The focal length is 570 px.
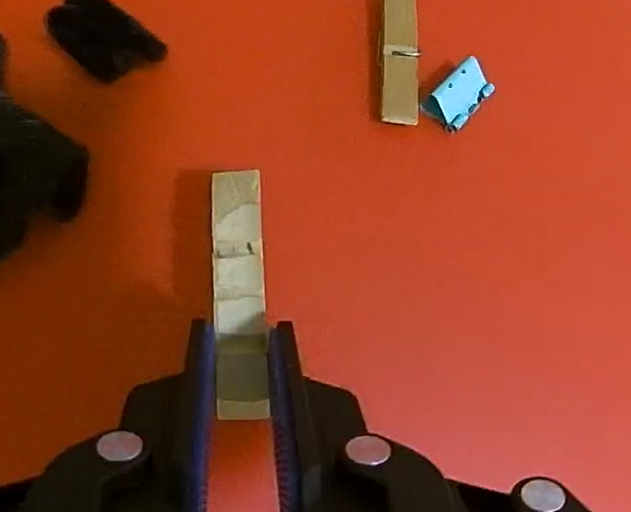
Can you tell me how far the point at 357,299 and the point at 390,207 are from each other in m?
0.031

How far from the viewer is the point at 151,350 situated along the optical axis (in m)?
0.153

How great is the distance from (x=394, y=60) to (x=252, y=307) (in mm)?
101

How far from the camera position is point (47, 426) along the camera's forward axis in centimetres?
14.3

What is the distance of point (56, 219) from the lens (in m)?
0.157

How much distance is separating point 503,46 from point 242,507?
18.1cm

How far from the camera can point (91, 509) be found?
6.7 centimetres

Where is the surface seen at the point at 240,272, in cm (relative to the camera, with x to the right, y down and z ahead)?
(-1.7, 0.4, 13.3)

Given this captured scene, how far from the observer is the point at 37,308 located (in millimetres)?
151

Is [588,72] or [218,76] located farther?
[588,72]

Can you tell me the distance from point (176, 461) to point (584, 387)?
0.456 ft

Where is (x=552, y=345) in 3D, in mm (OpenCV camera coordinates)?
(76, 29, 170)

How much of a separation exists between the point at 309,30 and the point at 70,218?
4.07 inches

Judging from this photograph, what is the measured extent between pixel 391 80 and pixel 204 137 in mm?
64

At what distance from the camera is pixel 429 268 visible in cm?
17.1

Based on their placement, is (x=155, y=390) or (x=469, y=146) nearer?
(x=155, y=390)

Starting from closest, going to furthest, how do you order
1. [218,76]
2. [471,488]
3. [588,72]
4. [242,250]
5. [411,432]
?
[471,488] < [242,250] < [411,432] < [218,76] < [588,72]

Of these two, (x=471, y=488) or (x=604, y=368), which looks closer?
(x=471, y=488)

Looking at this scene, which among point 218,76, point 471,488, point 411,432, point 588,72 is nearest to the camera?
point 471,488

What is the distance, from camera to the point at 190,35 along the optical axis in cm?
18.2

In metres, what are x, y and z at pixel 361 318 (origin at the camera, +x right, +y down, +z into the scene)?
(0.013, 0.018, 0.164)

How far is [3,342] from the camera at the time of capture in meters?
0.147

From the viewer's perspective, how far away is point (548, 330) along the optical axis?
17.1 cm
